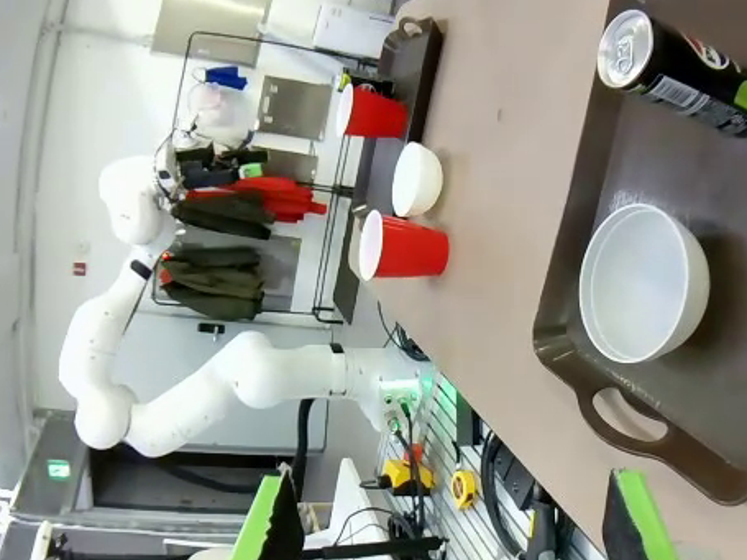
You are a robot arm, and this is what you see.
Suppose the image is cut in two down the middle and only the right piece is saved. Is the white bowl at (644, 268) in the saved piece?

yes

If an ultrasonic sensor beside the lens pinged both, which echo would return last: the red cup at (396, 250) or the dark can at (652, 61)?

the red cup

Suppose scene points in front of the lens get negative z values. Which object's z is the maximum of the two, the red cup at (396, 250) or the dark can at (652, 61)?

the dark can

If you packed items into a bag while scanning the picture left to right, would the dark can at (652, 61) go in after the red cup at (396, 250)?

yes

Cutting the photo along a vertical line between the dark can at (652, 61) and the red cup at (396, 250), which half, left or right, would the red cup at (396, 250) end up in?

left

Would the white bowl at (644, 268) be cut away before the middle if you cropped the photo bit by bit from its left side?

no

